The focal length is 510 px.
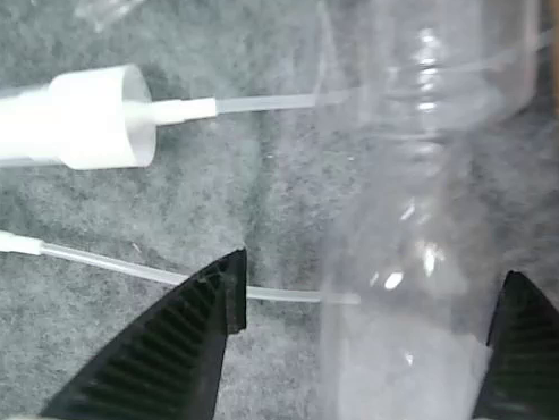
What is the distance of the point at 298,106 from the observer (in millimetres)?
125

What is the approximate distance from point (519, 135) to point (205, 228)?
85 millimetres

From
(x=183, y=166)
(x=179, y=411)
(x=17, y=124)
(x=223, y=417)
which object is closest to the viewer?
(x=179, y=411)

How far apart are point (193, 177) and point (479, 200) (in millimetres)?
76

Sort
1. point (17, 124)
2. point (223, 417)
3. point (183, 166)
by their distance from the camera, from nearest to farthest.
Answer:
1. point (17, 124)
2. point (183, 166)
3. point (223, 417)

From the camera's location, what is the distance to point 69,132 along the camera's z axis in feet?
0.37

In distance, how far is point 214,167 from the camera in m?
0.13

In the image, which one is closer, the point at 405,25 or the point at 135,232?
the point at 405,25

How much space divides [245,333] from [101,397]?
76 millimetres

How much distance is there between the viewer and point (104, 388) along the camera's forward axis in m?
0.09

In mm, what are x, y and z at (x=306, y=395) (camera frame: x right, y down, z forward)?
(9, 62, 173)

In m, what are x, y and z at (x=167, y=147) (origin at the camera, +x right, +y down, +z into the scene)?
(-0.029, -0.016, 0.132)

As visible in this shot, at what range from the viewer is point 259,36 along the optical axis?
0.12 meters

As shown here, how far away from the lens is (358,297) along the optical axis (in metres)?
0.15

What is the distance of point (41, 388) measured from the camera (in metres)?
0.18

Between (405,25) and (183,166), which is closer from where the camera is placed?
(405,25)

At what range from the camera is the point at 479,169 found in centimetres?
13.0

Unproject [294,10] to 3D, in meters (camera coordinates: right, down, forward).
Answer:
(0.003, -0.045, 0.114)

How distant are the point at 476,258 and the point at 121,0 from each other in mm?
113

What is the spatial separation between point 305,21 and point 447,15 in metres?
0.03

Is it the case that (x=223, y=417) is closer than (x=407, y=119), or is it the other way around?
(x=407, y=119)

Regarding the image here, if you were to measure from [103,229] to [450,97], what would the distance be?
99mm

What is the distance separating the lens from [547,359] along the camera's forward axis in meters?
0.09
